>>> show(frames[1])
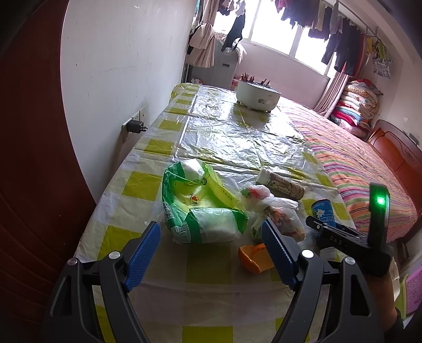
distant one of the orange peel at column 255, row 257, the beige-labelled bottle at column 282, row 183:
The beige-labelled bottle.
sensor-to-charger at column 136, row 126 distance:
61.2 centimeters.
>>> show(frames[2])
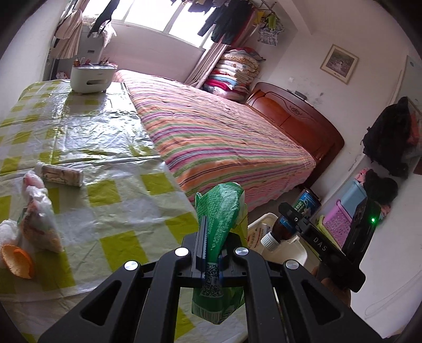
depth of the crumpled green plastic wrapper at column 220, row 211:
10.0 centimeters.
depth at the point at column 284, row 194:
170.0 centimeters.
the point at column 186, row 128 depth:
57.6 centimeters.
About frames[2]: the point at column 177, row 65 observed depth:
234.4 centimeters.
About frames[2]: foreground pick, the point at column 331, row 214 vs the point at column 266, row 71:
The point at column 331, row 214.
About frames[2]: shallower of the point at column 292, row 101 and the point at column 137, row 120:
The point at column 137, row 120.
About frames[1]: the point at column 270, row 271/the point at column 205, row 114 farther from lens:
The point at column 205, row 114.
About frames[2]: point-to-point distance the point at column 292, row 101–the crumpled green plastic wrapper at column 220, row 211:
259.6 centimeters.
